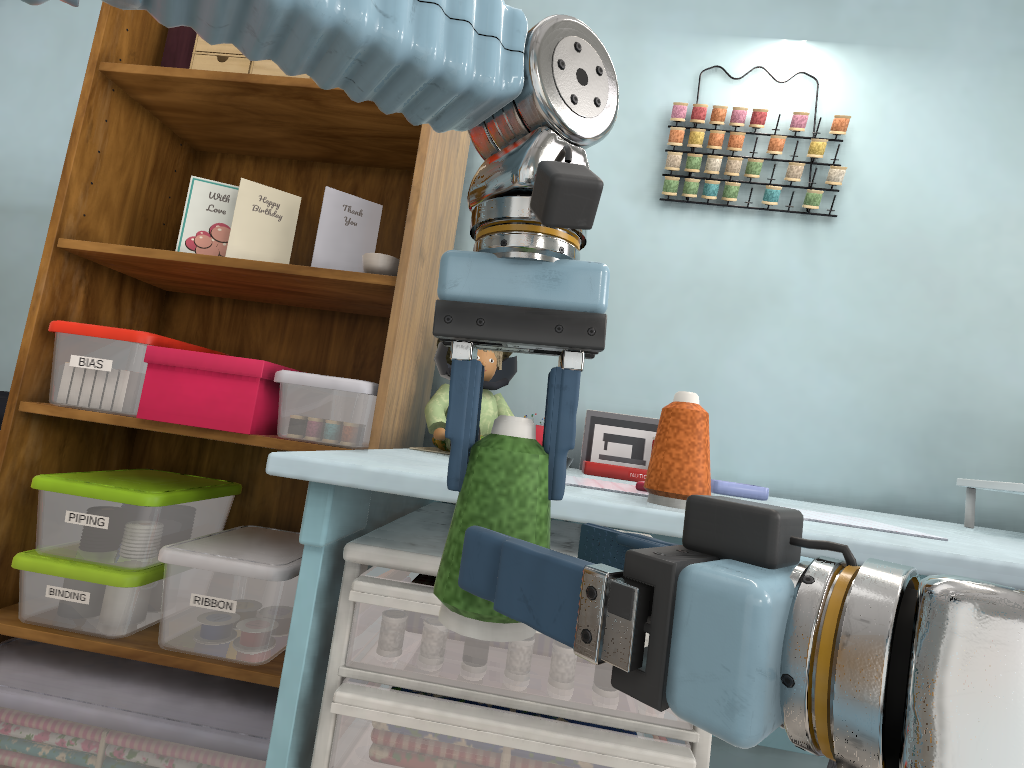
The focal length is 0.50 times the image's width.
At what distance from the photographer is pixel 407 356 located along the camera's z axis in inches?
37.84

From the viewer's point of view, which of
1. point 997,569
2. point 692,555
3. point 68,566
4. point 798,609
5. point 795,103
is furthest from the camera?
point 795,103

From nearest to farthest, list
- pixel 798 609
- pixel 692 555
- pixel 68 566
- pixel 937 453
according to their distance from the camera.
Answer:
pixel 798 609 → pixel 692 555 → pixel 68 566 → pixel 937 453

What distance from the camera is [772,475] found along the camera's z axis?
1113 mm

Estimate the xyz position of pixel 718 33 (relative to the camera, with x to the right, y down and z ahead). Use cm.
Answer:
(48.0, -81.4, 123.3)

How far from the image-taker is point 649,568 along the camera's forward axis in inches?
7.31

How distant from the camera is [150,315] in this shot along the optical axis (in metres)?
1.199

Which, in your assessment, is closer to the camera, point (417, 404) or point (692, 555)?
point (692, 555)

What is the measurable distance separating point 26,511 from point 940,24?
213.8cm

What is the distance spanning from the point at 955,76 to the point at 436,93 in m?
1.470

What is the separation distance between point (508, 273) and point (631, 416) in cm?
83.7

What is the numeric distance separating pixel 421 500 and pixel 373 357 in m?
0.392

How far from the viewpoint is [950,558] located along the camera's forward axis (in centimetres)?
44.5

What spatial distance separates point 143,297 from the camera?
46.18 inches

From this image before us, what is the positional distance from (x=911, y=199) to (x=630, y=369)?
0.714 metres

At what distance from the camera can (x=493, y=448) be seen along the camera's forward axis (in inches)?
11.22

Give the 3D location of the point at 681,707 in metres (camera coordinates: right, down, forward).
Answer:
(0.054, 0.104, 0.170)

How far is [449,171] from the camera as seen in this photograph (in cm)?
108.4

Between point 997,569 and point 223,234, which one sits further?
point 223,234

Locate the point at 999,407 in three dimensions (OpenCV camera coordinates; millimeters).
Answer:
(1004, 48, 1093)

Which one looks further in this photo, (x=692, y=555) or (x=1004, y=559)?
(x=1004, y=559)

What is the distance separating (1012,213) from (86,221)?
6.197ft

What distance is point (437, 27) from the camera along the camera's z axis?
0.809 ft
